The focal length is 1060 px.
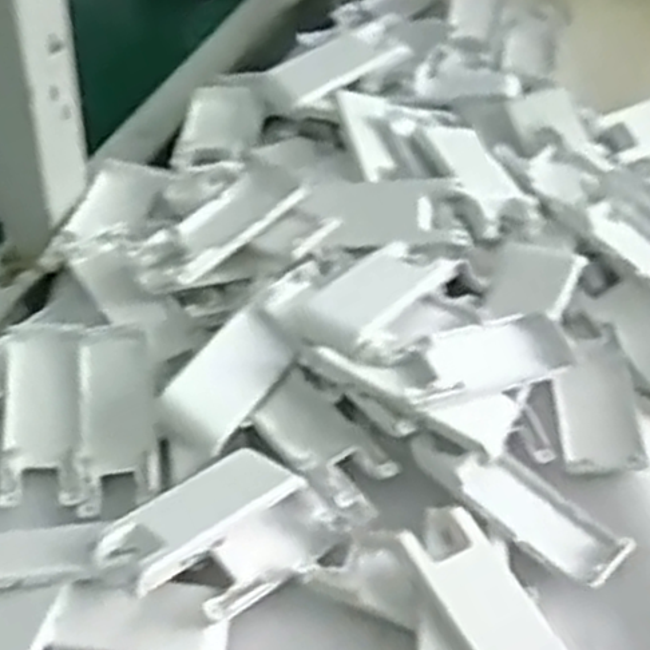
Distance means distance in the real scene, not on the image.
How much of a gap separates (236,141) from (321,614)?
0.324m

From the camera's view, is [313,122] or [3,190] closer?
[3,190]

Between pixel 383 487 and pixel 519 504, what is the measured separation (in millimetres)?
64

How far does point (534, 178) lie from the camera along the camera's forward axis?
63.3 cm

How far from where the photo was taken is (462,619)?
452 mm

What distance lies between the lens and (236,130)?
69.0 cm

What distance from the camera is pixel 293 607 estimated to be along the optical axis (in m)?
0.465

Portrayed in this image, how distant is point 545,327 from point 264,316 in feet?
0.465

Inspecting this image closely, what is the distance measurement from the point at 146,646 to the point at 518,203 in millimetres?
322

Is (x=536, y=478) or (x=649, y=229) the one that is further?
(x=649, y=229)

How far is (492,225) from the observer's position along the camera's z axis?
0.596m

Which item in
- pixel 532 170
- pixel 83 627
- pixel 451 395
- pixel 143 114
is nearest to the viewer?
pixel 83 627

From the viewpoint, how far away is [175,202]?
617 millimetres

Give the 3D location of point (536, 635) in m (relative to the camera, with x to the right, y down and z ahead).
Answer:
(0.090, 0.132, 0.453)

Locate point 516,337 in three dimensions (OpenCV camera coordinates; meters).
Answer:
(0.095, 0.007, 0.541)

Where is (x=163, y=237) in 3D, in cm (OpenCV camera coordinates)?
(-8.7, -4.7, 57.0)

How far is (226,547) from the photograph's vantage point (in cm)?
47.2

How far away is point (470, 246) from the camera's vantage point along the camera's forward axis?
1.965 ft

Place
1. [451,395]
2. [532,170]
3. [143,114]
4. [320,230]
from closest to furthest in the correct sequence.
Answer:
[451,395] < [320,230] < [532,170] < [143,114]

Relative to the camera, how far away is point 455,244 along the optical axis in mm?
598

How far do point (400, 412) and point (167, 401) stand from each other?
0.112m

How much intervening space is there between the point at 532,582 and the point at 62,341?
0.260m

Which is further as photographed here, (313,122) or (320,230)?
(313,122)
